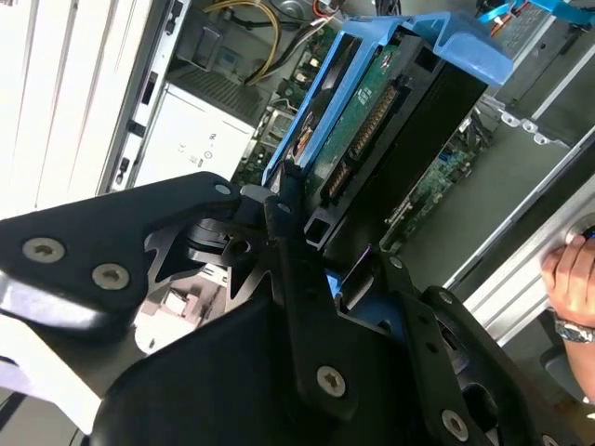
As the crow flies, the surface at (344, 157) to the surface at (387, 195) is 2.0 cm.
The picture puts the surface at (371, 89) at a depth of 12.8 cm.
The camera sees the surface at (344, 157) at a depth of 12.8 cm.
The real-world distance between the surface at (459, 52) and the surface at (191, 283) is approximately 55.0 cm.
The surface at (79, 409) lies at roughly 6.1 cm from the camera.
For the surface at (459, 52) versus the surface at (191, 283), closer to the camera is the surface at (459, 52).
The picture puts the surface at (128, 105) at a depth of 28.8 cm.
Seen from the camera, the surface at (387, 195) lies at a depth of 12.7 cm.
